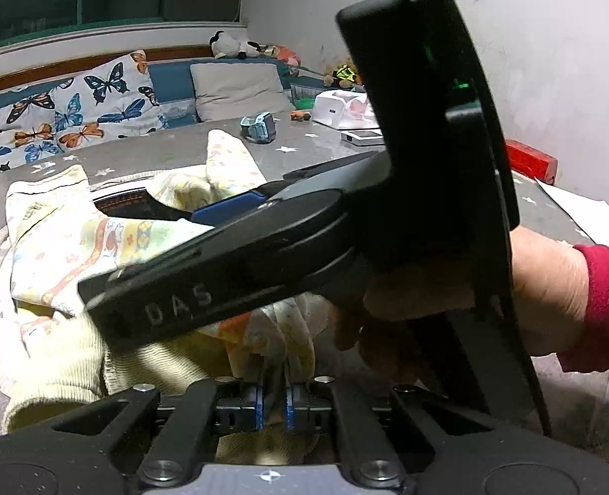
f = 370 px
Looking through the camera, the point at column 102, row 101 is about 1.56 m away.
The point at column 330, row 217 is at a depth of 0.10 m.
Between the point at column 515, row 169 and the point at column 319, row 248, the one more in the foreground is the point at column 319, row 248.
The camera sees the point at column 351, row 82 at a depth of 2.09 m.
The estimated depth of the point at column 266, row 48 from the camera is 2.35 m.
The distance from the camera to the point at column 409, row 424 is 0.08 m.
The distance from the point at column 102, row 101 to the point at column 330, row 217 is 1.91 m.
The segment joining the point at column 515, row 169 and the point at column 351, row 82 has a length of 1.14 m.
